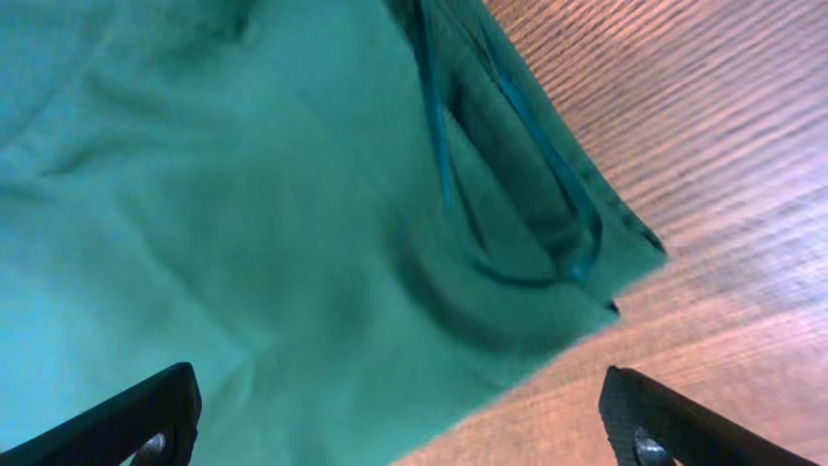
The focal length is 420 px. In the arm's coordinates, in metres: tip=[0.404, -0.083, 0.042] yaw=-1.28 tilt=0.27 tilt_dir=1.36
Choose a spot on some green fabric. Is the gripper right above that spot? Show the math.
Green fabric: at (230, 241)
Spot straight below the gripper: (445, 293)
Error right in the image ≈ -0.084 m
Error up in the image ≈ 0.011 m
Image right, in the arm's axes = (cos(yaw), sin(yaw)) = (cos(-1.28), sin(-1.28)) = (0.287, -0.958)
Image up, in the arm's axes = (-sin(yaw), cos(yaw)) = (0.958, 0.287)
Move = error right × image right + error up × image up = -0.084 × (0.287, -0.958) + 0.011 × (0.958, 0.287) = (-0.014, 0.084) m
New position = tip + move = (0.404, -0.083) + (-0.014, 0.084) = (0.390, 0.001) m
Length of the move = √((-0.014)² + 0.084²) = 0.085 m
Lined up (within 0.02 m)? 0.085 ≥ 0.02, so no
